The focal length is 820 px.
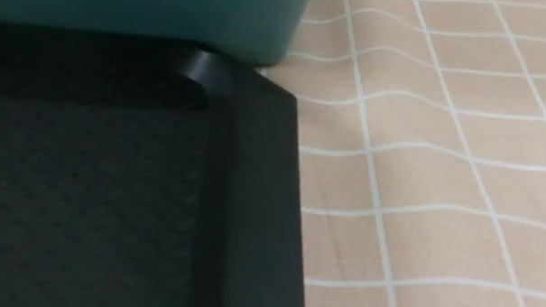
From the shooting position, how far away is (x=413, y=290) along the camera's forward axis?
0.299 meters

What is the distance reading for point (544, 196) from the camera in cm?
34.9

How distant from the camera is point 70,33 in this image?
1.261 ft

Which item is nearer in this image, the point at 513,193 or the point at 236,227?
the point at 236,227

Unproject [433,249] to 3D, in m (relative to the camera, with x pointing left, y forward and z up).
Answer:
(-0.062, 0.316, -0.037)

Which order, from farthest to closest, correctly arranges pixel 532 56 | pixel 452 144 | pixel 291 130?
pixel 532 56, pixel 452 144, pixel 291 130

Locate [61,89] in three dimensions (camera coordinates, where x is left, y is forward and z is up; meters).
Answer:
(0.096, 0.373, 0.029)

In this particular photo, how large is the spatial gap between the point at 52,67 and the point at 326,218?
0.150 metres

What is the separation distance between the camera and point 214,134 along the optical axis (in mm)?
357

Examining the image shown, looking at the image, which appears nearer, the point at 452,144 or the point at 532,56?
the point at 452,144

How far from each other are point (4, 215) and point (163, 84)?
10.4cm

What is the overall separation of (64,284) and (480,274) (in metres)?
0.152

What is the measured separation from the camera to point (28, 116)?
35.6 centimetres

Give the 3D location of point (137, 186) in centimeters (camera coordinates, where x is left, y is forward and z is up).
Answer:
(5.4, 32.7, -1.3)

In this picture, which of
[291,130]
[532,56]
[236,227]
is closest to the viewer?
[236,227]

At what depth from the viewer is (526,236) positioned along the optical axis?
32.7 centimetres

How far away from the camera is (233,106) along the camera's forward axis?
33.3 cm

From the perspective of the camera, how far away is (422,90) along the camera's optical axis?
404 millimetres

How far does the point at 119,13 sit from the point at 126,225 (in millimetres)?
123

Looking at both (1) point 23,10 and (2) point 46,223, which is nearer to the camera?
(2) point 46,223

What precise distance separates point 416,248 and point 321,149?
6.8 cm

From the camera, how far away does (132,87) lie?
380mm

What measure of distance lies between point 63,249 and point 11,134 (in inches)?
2.87
